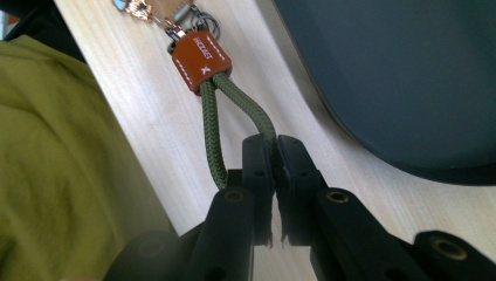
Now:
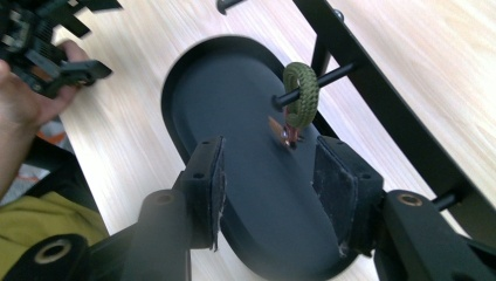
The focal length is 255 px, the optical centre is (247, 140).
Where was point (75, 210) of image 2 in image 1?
[52, 57]
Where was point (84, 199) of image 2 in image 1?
[66, 44]
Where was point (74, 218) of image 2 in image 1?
[52, 66]
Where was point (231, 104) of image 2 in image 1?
out of view
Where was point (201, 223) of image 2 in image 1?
on the gripper
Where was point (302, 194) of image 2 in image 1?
[483, 19]
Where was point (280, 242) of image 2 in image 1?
[411, 113]
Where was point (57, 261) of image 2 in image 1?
on the gripper
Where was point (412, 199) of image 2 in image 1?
on the gripper
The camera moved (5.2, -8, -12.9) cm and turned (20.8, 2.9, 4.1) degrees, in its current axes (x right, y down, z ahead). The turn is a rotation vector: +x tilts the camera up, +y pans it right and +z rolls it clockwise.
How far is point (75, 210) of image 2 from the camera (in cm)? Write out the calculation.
Same point in image 1: (52, 57)
Lens distortion: small
With the camera's turn undone = (52, 57) rotated by (-20.8, -2.9, -4.1) degrees = (37, 165)
Shift in y = 165 − 210 = -45 px
Pixels from centre = 165 − 140 = 25 px
Depth = (focal length × move down − pixels from centre × move ahead) / shift = (255 × (-8) − 25 × (-12.9)) / (-45) = (-2040 − (-322.5)) / (-45) = -1717.5 / (-45) = 38.2 cm
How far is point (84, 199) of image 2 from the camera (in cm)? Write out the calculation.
Same point in image 1: (66, 44)
Lens distortion: small
With the camera's turn undone = (66, 44) rotated by (-20.8, -2.9, -4.1) degrees = (54, 152)
Shift in y = 152 − 199 = -47 px
Pixels from centre = 152 − 140 = 12 px
Depth = (focal length × move down − pixels from centre × move ahead) / shift = (255 × (-8) − 12 × (-12.9)) / (-47) = (-2040 − (-154.8)) / (-47) = -1885.2 / (-47) = 40.1 cm
